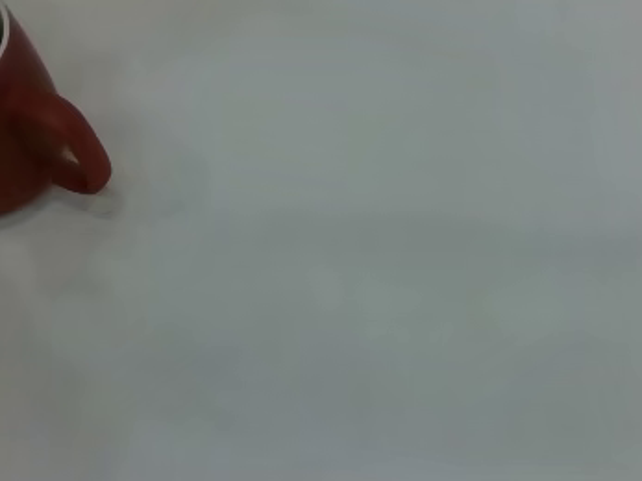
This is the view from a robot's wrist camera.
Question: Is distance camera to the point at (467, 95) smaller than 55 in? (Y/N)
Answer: Y

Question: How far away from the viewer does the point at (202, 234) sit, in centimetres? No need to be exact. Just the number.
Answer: 58

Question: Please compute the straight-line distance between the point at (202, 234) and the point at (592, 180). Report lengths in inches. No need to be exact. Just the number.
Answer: 8

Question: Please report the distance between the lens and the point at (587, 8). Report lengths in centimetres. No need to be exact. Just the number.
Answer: 66

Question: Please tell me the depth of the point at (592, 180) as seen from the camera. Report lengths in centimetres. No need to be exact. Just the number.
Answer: 59

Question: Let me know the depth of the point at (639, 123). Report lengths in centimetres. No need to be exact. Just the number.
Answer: 61

